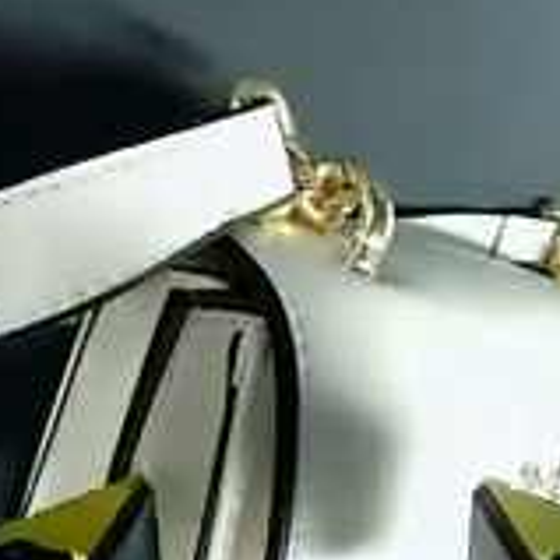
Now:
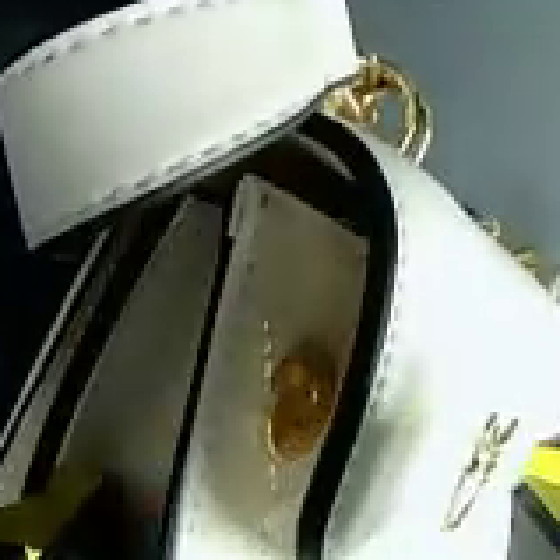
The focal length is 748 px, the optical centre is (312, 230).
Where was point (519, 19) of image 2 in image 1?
out of view
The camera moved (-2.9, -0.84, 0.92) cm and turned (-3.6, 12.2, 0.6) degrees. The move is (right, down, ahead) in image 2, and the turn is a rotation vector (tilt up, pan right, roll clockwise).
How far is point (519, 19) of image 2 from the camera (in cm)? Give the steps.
In image 1: out of view, so can't triangulate
Estimated depth ≈ 23.2 cm
